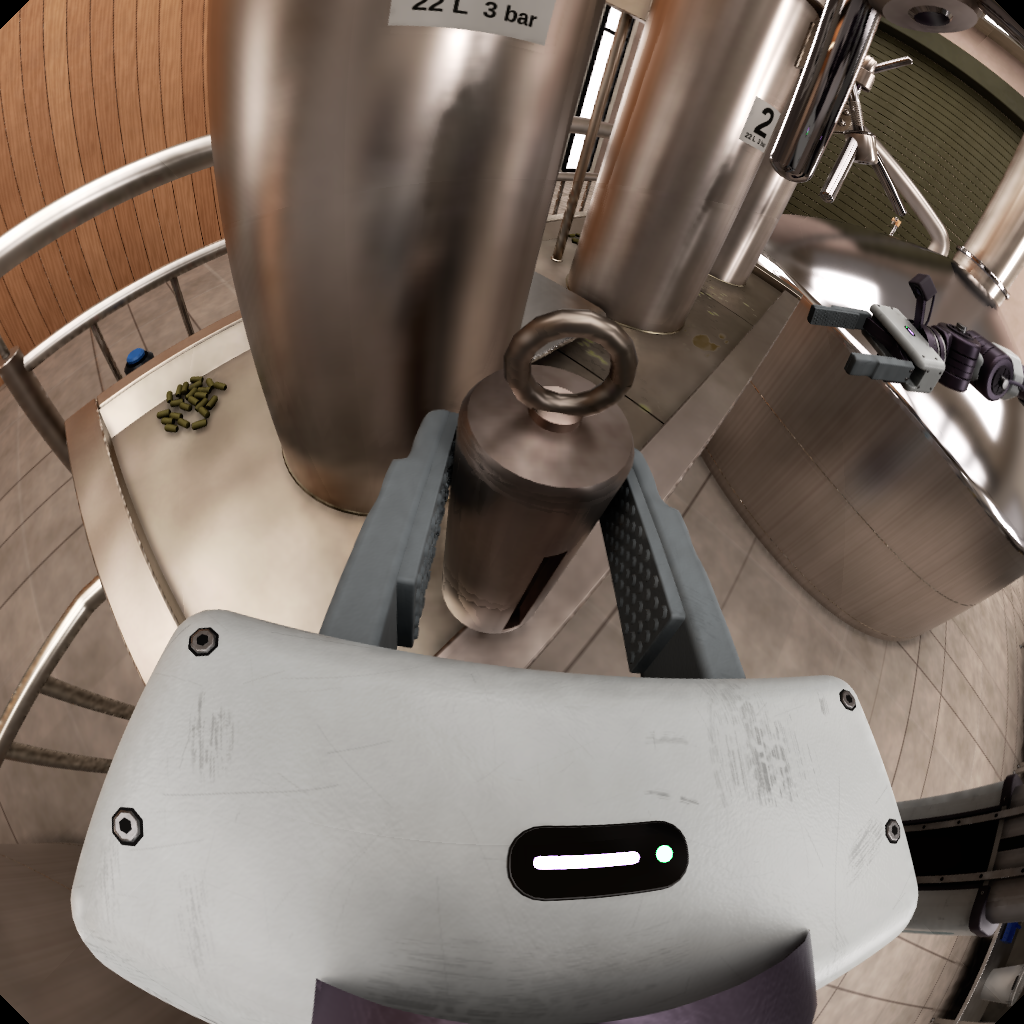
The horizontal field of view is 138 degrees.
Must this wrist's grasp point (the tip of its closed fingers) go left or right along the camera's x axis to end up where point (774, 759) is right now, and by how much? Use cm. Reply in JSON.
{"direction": "right", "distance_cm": 2.8}

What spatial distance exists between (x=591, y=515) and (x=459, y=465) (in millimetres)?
37

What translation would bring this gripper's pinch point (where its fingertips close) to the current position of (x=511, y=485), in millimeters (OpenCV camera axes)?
(-7, 18, -48)

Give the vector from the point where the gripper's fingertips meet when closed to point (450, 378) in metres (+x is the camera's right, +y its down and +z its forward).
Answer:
(-0.034, -0.036, 0.038)

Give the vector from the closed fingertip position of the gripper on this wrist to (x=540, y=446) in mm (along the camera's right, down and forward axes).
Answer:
(0, 9, -45)

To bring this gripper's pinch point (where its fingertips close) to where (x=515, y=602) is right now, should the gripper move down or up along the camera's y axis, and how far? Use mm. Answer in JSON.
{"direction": "down", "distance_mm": 57}

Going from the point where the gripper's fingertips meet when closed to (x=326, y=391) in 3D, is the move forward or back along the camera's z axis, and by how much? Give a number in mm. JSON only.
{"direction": "forward", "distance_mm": 24}

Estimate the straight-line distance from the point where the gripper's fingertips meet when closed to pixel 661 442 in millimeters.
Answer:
210

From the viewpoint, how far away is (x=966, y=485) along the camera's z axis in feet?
2.405

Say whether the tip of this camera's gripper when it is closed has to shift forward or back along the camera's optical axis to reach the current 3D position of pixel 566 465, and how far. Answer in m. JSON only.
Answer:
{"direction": "back", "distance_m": 0.046}

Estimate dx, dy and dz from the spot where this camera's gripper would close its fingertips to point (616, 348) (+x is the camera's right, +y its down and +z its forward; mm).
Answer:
(16, -11, -60)

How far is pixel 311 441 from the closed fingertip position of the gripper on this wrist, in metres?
0.124

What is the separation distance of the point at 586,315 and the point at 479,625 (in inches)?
5.41

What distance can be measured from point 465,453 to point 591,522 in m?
0.039

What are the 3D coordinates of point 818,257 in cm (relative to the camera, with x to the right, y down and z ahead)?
(108.3, -89.9, 103.0)

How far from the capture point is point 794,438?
1211 mm

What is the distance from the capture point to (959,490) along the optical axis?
759 millimetres

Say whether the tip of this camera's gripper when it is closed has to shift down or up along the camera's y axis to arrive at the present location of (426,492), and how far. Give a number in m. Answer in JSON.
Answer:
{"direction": "down", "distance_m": 0.020}

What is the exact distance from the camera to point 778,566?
143.8 centimetres

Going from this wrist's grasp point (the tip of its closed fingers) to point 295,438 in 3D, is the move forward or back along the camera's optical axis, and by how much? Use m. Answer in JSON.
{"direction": "forward", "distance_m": 0.061}
